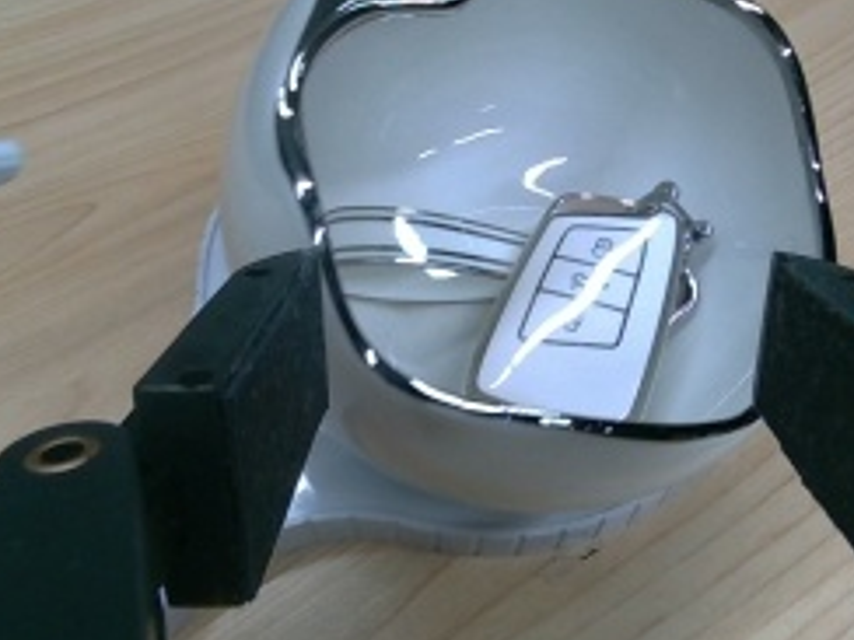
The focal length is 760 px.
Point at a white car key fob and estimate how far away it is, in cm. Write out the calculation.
Pixel: (596, 299)
Edges: (518, 262), (663, 332)
Apparent size = sqrt((663 - 518)^2 + (332 - 262)^2) = 161 px
Physical size: about 3.8 cm
Distance = focal length * physical size / apparent size = 760 * 3.8 / 161 = 17.9 cm
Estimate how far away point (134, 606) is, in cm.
5.0
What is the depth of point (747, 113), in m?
0.186
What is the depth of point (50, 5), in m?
0.302
